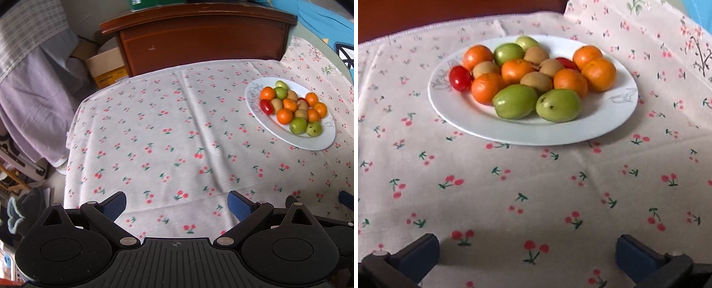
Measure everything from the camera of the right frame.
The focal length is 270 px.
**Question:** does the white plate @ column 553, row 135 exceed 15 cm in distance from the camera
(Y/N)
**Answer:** Y

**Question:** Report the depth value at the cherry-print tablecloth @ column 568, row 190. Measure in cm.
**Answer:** Estimated at 17.8 cm.

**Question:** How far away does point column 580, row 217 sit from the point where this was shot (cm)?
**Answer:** It's about 16.4 cm away.

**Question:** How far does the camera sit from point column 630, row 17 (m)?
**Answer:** Around 0.303 m.

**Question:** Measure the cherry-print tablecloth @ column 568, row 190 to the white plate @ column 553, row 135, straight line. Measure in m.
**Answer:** Around 0.045 m.

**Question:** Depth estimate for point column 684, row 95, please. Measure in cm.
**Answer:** 25.4 cm, roughly.

